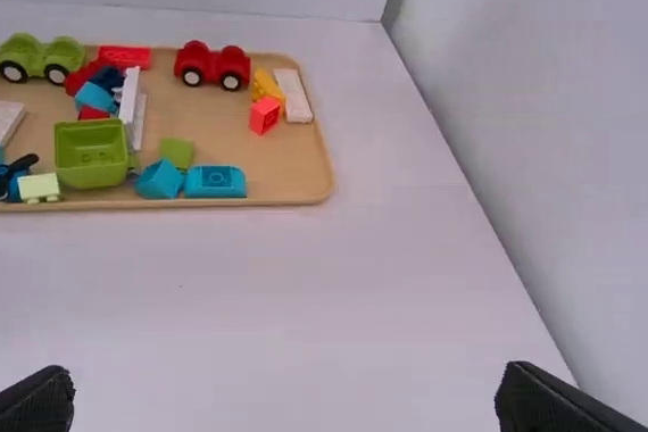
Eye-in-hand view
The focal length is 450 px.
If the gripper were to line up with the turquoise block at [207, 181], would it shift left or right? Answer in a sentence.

The side of the gripper that the turquoise block at [207, 181] is on is the left.

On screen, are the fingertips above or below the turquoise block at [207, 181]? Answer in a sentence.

In the picture, the fingertips are below the turquoise block at [207, 181].

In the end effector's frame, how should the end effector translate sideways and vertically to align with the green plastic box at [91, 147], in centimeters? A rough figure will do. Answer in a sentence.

To line the gripper up with the green plastic box at [91, 147] in its own frame, it should move 20 cm to the left and 5 cm down.

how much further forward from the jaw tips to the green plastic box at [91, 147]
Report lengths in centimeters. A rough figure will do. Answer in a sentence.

Only counting the approach direction, the green plastic box at [91, 147] is forward of the fingertip plane by 37 cm.

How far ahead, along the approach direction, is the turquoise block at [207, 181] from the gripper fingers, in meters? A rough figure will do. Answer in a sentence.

Projected onto the approach axis, the distance from the fingertips to the turquoise block at [207, 181] comes to 0.35 m.

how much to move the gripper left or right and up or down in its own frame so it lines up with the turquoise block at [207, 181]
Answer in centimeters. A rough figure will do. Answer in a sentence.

To center the turquoise block at [207, 181] on the tool axis, the gripper moves 8 cm to the left and 8 cm down.

